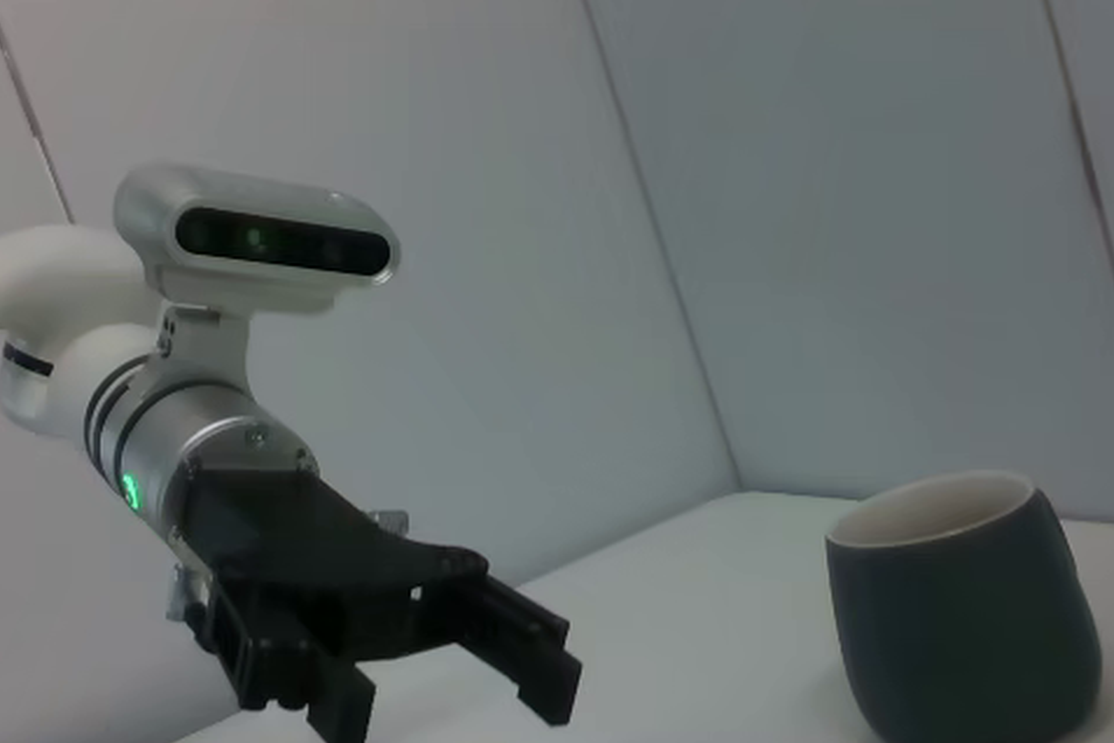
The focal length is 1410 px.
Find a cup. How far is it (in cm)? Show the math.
Position in the image: (961, 620)
Endpoints: (844, 658), (1080, 584)
Apparent size = √((1080 − 844)² + (658 − 584)²) = 247 px
Actual size ≈ 9.0 cm
Distance from the camera = focal length × actual size ÷ apparent size = 1410 × 9.0 ÷ 247 = 51.4 cm
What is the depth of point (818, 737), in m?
0.577
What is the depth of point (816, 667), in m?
0.653
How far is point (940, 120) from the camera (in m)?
0.724
